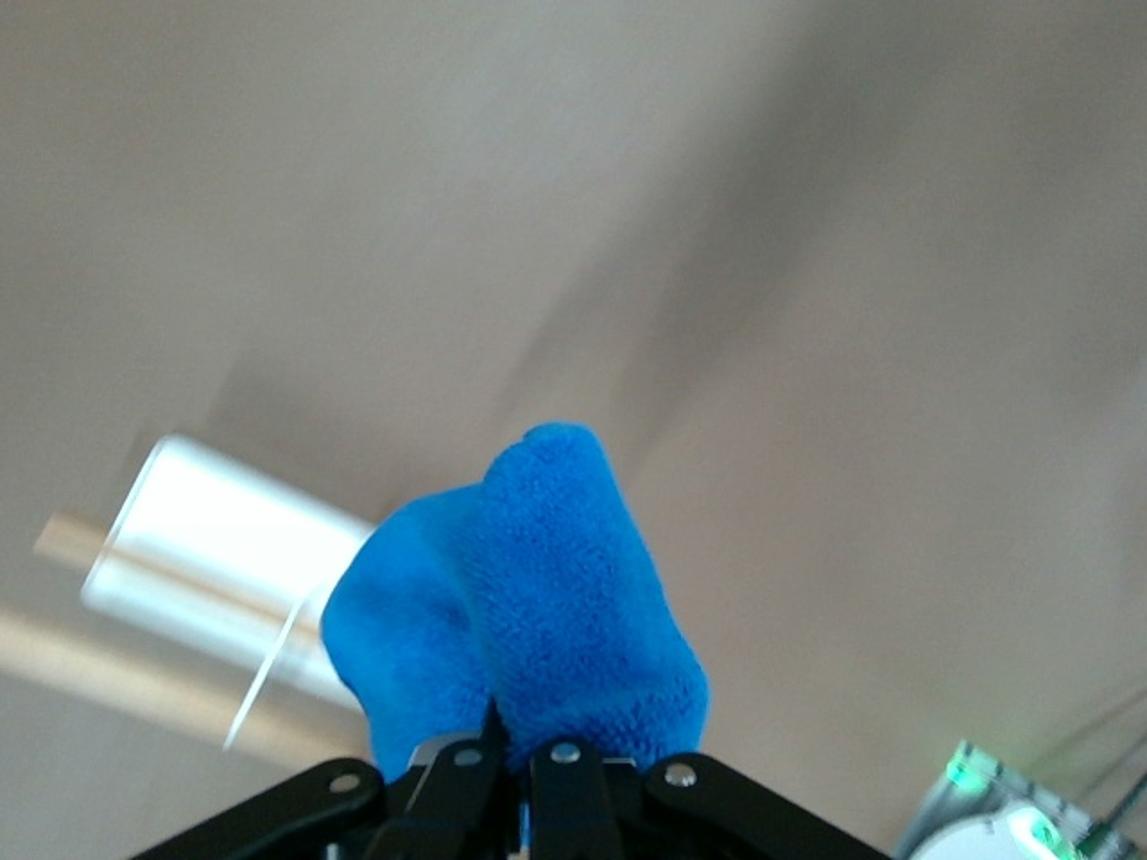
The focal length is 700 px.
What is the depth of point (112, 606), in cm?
44.0
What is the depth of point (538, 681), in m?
0.147
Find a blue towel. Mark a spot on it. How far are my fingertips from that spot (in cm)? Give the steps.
Where the fingertips would meet: at (535, 700), depth ≈ 16.4 cm
Blue towel: at (511, 586), depth ≈ 14.9 cm
Forward = object depth − fingertip depth = 14.9 − 16.4 = -1.5 cm
Right of the fingertips ≈ -0.4 cm
Down from the fingertips ≈ -3.0 cm
Total distance = √(forward² + right² + down²) = √((-1.5)² + (-0.4)² + (-3.0)²) = 3.4 cm
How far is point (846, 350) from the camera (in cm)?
49.9
